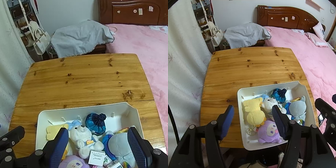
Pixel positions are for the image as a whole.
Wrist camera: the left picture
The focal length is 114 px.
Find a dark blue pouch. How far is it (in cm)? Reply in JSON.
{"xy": [95, 123], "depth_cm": 35.3}
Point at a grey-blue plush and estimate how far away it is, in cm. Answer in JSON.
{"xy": [119, 146], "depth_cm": 29.1}
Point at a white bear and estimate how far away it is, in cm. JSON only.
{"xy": [84, 140], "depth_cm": 31.8}
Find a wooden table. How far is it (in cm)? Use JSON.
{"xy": [82, 80], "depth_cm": 51.4}
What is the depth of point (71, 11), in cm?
94.4
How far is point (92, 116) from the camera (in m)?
0.357
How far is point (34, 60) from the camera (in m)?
1.059
